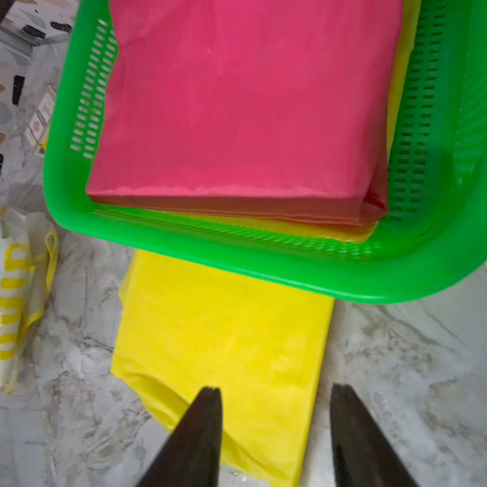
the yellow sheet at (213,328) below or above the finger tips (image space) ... Above
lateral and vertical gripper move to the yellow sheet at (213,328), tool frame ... Left by 5.9 cm, down by 11.8 cm
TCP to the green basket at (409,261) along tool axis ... 5.9 cm
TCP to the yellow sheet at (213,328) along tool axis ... 15.1 cm
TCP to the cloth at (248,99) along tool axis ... 17.5 cm
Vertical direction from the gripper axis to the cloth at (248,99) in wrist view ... Up
